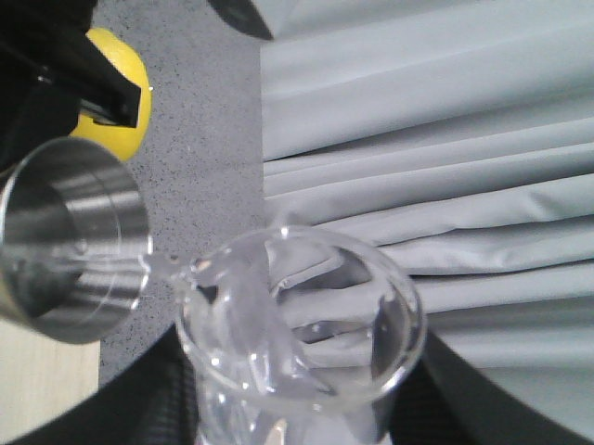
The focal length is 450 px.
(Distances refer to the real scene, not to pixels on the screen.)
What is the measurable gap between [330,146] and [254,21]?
0.53 meters

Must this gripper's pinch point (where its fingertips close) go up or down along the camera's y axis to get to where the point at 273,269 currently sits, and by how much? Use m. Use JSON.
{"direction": "up", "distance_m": 0.018}

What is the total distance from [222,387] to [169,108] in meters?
0.41

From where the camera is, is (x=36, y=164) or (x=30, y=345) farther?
(x=30, y=345)

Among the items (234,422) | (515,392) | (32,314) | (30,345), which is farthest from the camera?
(515,392)

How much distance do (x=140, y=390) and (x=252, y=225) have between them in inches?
20.81

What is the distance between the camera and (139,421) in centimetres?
6.7

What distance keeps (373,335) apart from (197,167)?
15.71 inches

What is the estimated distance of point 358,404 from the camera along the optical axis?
77 millimetres

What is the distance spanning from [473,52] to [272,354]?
57.4 centimetres

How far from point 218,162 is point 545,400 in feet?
1.48

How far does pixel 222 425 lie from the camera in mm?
87

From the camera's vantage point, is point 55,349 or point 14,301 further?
point 55,349

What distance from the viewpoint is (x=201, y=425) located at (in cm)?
9.8

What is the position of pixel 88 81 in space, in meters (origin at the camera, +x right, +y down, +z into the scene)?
(-0.076, -0.048, 0.166)

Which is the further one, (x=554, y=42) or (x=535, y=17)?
(x=535, y=17)

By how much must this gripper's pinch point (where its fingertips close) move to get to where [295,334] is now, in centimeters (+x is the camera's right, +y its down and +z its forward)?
(-0.2, 0.1, 0.4)

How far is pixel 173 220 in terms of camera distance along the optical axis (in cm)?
43.2

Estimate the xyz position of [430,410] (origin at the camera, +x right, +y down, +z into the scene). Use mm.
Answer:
(22, 34, 79)

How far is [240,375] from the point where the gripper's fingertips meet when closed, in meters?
0.02

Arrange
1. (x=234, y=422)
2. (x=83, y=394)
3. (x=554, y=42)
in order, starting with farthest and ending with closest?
(x=554, y=42) → (x=83, y=394) → (x=234, y=422)

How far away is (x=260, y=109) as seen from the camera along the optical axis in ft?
2.21

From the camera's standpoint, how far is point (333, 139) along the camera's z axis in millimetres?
643

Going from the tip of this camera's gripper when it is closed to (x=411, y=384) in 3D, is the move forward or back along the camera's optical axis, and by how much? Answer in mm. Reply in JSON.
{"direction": "back", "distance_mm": 27}

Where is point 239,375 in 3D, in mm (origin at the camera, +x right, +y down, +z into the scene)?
(-15, 42, 116)

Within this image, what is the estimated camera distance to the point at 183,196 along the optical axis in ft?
1.49

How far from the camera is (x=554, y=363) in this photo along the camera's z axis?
0.49 meters
